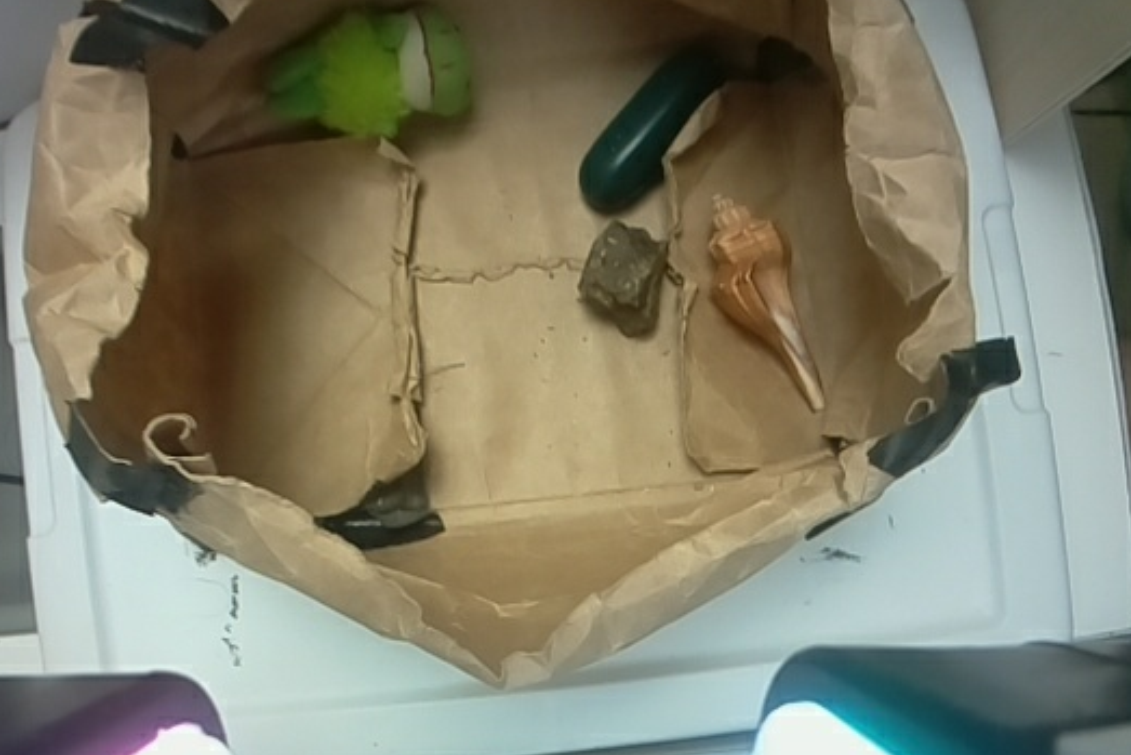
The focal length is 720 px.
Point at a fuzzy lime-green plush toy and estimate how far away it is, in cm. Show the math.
Position in the image: (377, 68)
Edges: (268, 84), (468, 65)
Apparent size = sqrt((468 - 268)**2 + (84 - 65)**2) = 201 px
Real size ~ 7.2 cm
Distance = focal length * real size / apparent size = 720 * 7.2 / 201 = 25.8 cm
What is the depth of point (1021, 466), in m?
0.266
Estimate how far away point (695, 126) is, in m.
0.252
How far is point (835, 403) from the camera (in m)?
0.259
